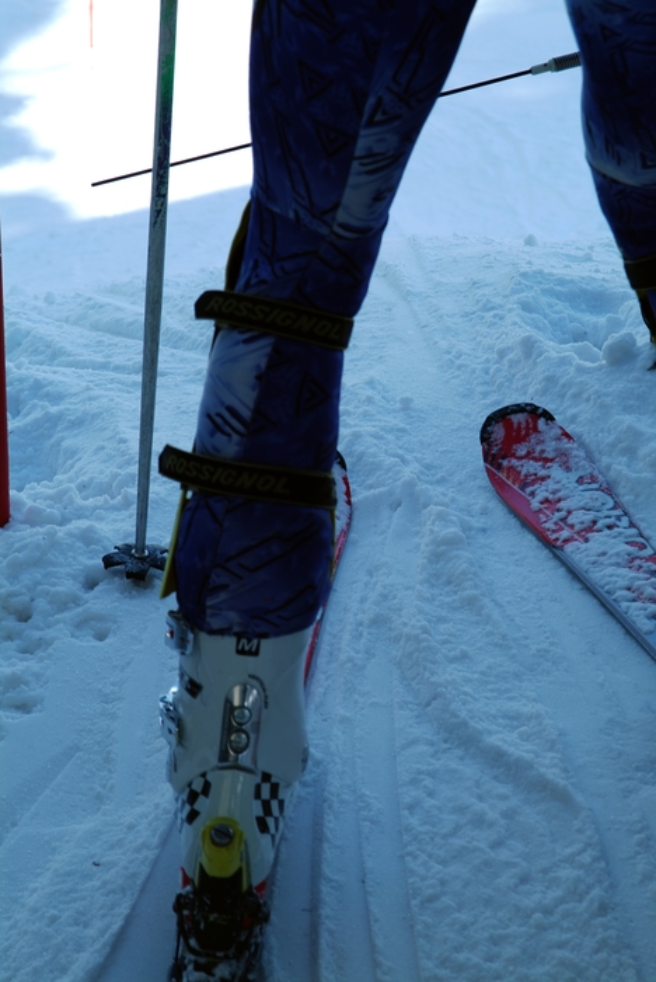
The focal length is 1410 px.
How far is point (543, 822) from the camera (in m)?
1.28
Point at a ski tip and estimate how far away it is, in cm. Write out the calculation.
Position in the image: (512, 413)
Endpoints: (481, 427), (547, 410)
Size in the image = sqrt((547 - 481)**2 + (427 - 410)**2) = 68 px
Physical size ~ 10.0 cm
Distance = focal length * physical size / size in the image = 1410 * 10.0 / 68 = 207.4 cm
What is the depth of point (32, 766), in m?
1.34
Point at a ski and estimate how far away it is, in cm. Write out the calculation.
Position in the image: (248, 904)
Endpoints: (202, 979), (341, 458)
Size in the image = sqrt((341 - 202)**2 + (979 - 458)**2) = 539 px
Physical size ~ 40.7 cm
Distance = focal length * physical size / size in the image = 1410 * 40.7 / 539 = 106.5 cm
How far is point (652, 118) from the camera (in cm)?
108.6
